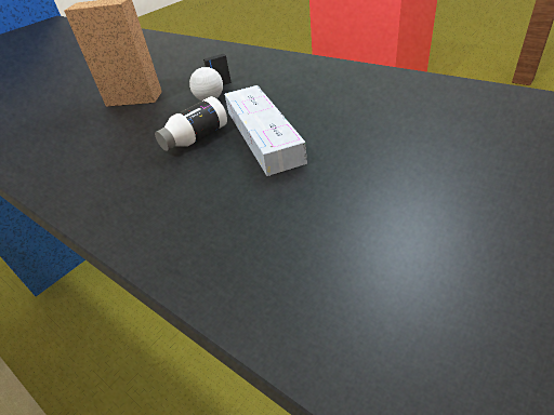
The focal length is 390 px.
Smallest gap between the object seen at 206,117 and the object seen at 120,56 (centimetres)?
Approximately 14.7 cm.
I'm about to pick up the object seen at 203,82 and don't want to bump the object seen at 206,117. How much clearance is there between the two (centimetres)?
Approximately 5.2 cm.
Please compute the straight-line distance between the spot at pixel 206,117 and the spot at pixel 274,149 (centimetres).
Approximately 14.2 cm.
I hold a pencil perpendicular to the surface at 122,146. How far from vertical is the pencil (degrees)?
Approximately 0°.
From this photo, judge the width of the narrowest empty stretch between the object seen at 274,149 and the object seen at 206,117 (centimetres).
Approximately 1.2 cm.
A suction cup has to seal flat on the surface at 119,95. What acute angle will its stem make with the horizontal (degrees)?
Approximately 0°.
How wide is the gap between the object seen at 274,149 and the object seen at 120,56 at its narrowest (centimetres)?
Approximately 15.9 cm.
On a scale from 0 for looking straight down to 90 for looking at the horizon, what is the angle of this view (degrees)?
Approximately 49°.
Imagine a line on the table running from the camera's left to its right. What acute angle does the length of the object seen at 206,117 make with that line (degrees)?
Approximately 46°.
